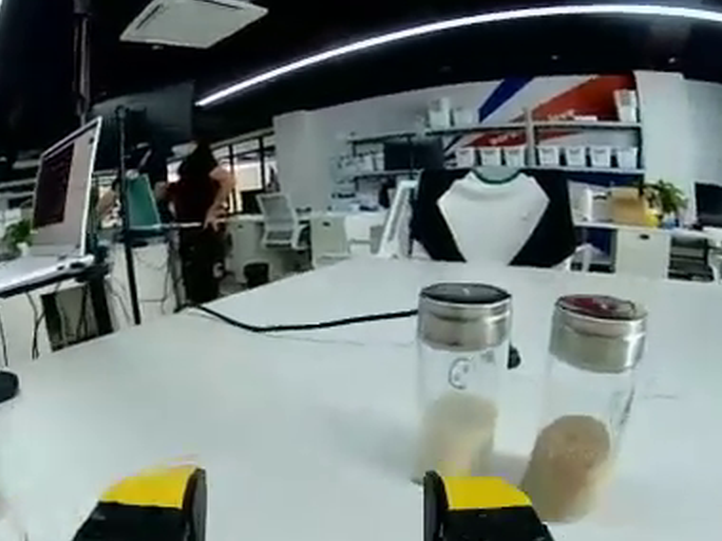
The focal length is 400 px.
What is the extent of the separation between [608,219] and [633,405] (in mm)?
2647

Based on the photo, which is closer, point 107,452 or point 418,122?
point 107,452

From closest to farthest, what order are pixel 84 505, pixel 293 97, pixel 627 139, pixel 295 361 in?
pixel 84 505 → pixel 295 361 → pixel 627 139 → pixel 293 97

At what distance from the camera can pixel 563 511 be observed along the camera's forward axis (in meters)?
0.180

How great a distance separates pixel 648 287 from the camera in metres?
0.699

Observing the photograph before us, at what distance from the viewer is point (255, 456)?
0.265 m

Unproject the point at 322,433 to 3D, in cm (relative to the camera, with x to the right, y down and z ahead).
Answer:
(-2.9, 12.9, 29.7)

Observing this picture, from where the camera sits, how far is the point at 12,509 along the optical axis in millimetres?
157

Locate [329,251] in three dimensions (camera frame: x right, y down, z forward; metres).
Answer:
(-0.272, -0.166, 3.482)

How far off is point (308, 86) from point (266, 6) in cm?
257.8

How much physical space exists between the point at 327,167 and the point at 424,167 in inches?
99.33

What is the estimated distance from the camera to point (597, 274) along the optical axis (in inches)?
33.25

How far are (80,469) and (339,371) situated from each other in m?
0.274

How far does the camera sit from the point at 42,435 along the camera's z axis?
0.834ft

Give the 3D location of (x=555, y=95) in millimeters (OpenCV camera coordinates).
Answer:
(2546, -2243, 4366)

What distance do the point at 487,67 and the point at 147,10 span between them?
4.202m

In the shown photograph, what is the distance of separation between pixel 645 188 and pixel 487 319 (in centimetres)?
305.3

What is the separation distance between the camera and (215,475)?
239mm

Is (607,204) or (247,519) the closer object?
(247,519)

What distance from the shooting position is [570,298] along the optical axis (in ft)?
0.656

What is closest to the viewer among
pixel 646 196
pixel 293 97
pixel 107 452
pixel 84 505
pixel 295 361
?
pixel 84 505

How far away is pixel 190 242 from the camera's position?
2230mm

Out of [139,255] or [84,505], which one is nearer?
[84,505]
